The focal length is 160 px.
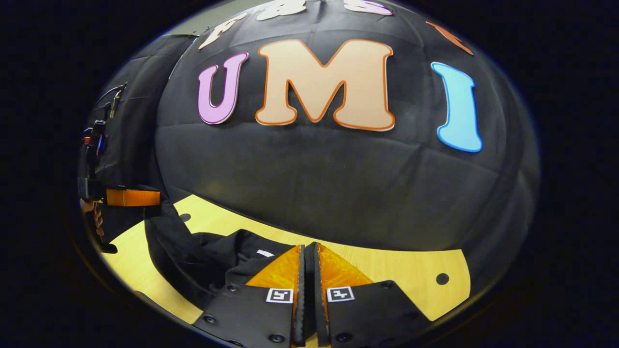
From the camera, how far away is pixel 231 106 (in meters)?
0.40

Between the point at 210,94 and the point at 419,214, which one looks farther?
the point at 210,94

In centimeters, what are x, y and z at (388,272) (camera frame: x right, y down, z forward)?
(19.1, 21.8, 28.3)

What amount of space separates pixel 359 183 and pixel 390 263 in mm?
241

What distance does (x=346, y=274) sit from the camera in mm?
86

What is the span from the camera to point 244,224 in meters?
0.45

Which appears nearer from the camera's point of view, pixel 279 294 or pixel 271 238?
pixel 279 294

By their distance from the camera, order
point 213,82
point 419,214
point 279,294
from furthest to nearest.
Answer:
point 213,82, point 419,214, point 279,294

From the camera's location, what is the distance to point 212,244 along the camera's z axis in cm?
32.5

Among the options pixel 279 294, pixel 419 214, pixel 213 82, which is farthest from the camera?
pixel 213 82

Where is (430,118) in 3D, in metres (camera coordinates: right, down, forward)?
(0.289, -0.186, 0.251)

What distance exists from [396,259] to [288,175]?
1.250 ft

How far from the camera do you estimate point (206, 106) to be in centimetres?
42.6

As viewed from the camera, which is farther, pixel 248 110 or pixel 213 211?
pixel 213 211

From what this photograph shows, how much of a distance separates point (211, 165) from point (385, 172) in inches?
22.29

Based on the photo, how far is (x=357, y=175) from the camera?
362mm

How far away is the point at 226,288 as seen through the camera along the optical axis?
60mm

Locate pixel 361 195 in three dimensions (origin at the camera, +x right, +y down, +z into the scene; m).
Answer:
(0.137, 0.017, 0.376)

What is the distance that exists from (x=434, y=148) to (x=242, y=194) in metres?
0.58

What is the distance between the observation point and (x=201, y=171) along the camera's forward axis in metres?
0.54

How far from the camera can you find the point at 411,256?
1.053 ft

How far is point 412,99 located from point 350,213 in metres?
0.36

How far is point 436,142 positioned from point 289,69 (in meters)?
0.41
